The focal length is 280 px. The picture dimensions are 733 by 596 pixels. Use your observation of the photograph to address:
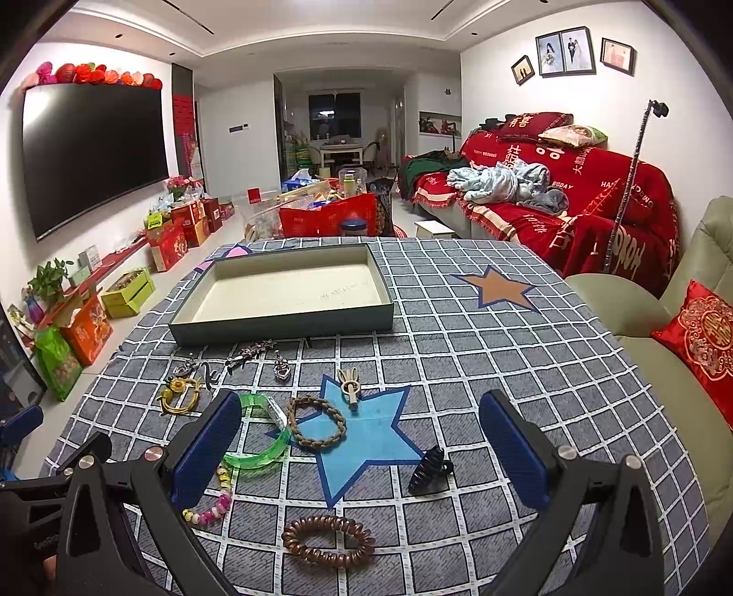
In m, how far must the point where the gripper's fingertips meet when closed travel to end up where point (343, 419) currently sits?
0.118

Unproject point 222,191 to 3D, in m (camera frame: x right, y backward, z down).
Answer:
(-2.406, -4.242, -2.153)

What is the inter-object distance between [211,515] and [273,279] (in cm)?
37.6

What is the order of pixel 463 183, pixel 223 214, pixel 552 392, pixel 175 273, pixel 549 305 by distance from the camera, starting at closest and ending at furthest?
pixel 552 392 → pixel 549 305 → pixel 463 183 → pixel 175 273 → pixel 223 214

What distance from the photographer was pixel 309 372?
28.8 cm

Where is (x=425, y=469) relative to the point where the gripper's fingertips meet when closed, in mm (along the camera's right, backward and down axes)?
(47, -49, 76)

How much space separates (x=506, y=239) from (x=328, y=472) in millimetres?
1319

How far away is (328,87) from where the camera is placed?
174.20 inches

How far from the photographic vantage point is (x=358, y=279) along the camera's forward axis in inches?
17.75

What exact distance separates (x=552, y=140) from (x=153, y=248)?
3.068 m

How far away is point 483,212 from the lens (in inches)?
55.70

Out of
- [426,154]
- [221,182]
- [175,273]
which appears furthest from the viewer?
[221,182]

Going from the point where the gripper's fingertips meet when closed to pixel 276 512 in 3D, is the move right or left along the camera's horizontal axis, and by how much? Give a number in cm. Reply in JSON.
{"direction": "left", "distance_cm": 6.2}

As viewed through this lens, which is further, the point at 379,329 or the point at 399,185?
the point at 399,185

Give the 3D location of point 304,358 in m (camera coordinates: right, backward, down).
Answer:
(-0.060, -0.305, 0.050)

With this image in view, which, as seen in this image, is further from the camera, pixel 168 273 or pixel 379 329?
pixel 168 273

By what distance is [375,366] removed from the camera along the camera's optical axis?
0.961 feet

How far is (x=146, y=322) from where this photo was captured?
0.371 meters

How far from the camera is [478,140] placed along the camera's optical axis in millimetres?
2327

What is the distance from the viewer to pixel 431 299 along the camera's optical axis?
400mm

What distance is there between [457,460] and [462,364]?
0.117 metres

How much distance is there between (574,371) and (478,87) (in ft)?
12.156

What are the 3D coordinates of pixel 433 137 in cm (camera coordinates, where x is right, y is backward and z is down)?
(128.0, -403.0, -300.9)

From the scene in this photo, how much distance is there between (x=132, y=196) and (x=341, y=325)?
281.0 centimetres

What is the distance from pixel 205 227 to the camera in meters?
2.515

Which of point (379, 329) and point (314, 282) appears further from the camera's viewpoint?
point (314, 282)

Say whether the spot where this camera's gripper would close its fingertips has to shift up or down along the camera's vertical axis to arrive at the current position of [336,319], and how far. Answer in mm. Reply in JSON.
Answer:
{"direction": "up", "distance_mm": 29}
